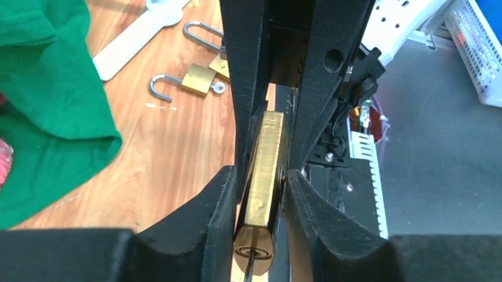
The along-axis distance from the fingertips to the green shirt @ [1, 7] works out to 0.13 meters.
Relative to the gripper, the green shirt is on the left.
